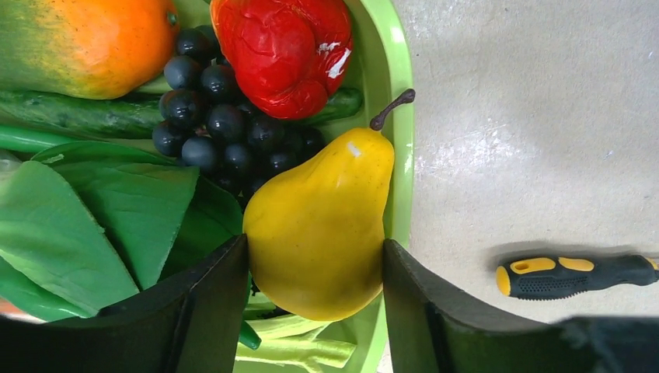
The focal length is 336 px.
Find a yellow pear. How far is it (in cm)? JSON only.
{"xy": [318, 225], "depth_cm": 12.7}
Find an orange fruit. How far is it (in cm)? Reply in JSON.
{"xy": [86, 39], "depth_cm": 15.3}
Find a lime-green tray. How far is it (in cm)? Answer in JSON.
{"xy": [399, 117], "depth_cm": 13.2}
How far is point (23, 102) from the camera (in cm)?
19.6
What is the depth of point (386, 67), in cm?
12.9
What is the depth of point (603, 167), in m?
0.214
